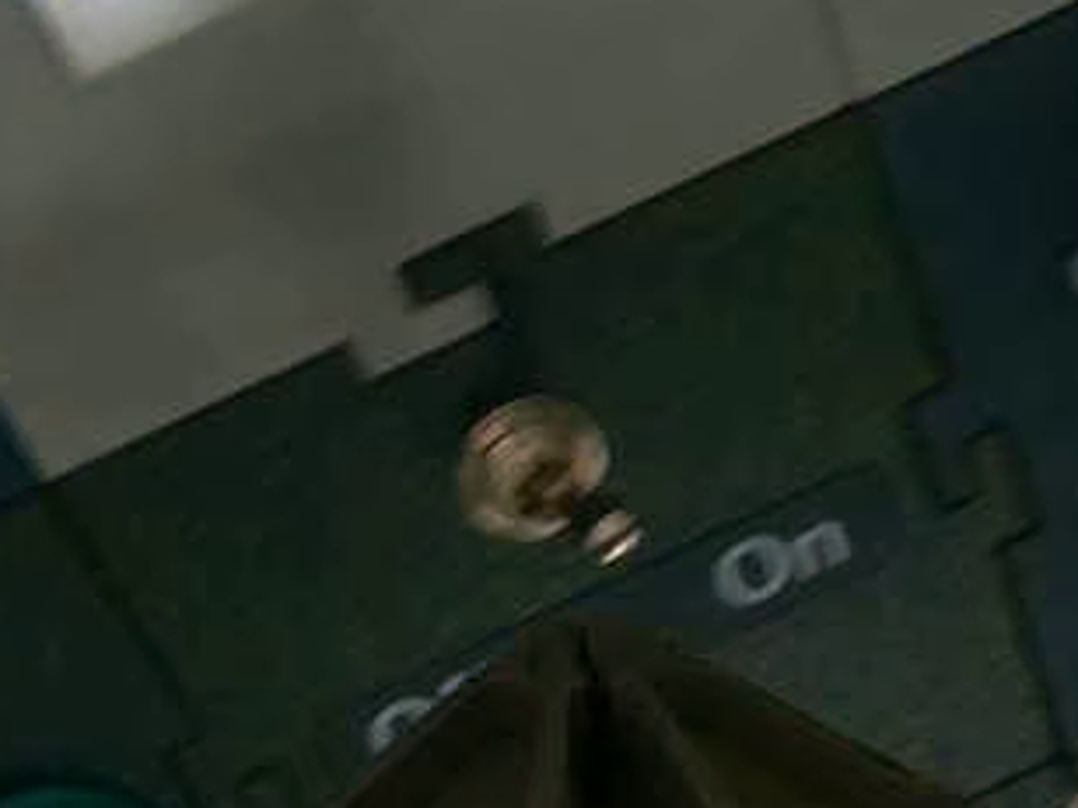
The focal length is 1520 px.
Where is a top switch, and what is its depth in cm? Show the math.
Position in the image: (540, 473)
Edges: (541, 542), (568, 405)
Size in pixels = √((568 − 541)² + (542 − 405)²) = 140 px
Actual size ≈ 1.7 cm
Depth = focal length × actual size ÷ size in pixels = 1520 × 1.7 ÷ 140 = 18.5 cm
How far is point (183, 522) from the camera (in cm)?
17.5
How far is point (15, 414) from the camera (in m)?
0.167
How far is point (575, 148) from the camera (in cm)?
16.6
